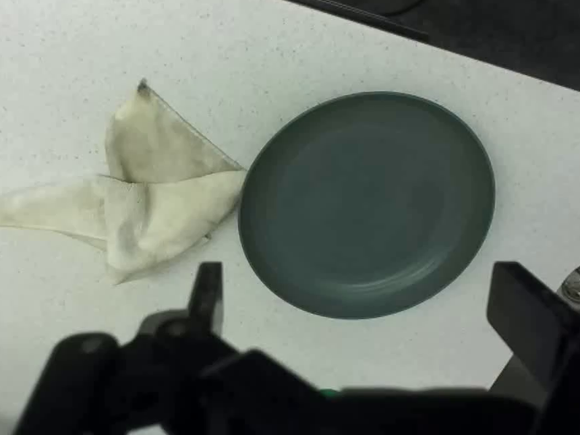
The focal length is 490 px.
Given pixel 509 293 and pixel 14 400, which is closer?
pixel 509 293

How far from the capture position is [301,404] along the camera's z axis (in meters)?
0.084

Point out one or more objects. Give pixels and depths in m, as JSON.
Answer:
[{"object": "crumpled cream cloth", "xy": [154, 221], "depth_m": 0.482}, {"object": "dark green round plate", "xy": [369, 200], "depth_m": 0.517}]

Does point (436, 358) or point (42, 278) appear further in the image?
point (436, 358)

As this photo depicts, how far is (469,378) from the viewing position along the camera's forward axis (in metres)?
0.653

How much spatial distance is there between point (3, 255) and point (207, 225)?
23.3cm

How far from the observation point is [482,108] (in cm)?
48.5

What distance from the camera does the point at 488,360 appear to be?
2.098ft

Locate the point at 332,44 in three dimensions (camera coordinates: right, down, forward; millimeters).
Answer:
(37, -155, 447)

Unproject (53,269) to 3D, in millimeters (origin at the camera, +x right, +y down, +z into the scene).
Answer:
(-261, 57, 530)

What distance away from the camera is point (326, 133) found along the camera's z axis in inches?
18.80

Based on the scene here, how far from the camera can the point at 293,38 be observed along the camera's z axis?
1.448ft

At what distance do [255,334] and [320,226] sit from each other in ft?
0.533

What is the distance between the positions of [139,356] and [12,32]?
419 millimetres

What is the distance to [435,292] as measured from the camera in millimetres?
550

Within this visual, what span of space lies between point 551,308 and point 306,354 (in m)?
0.504

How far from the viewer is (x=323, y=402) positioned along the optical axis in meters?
0.085

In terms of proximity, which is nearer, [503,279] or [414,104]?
[503,279]
